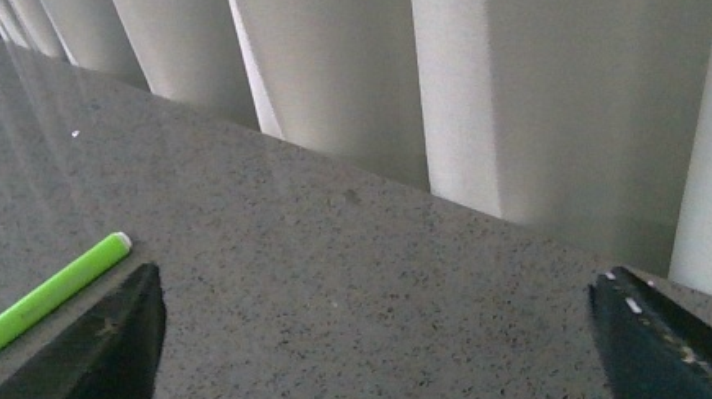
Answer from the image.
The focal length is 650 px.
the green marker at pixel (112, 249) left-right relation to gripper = left
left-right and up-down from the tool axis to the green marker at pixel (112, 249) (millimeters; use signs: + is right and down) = (-131, 184)
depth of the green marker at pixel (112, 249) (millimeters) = 392
